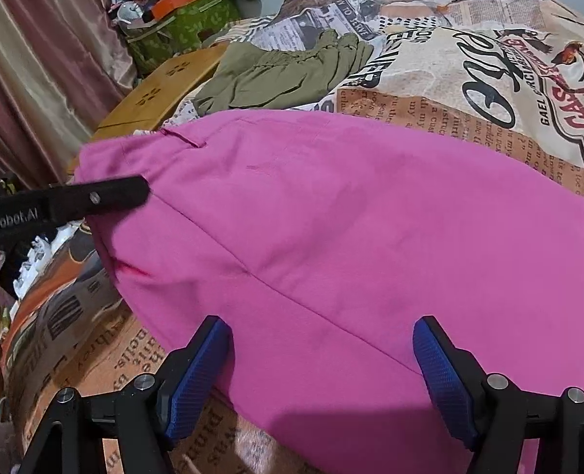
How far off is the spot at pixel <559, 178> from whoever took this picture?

0.196 m

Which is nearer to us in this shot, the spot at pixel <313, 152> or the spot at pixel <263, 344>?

The spot at pixel <263, 344>

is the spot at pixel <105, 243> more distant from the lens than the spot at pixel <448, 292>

Yes

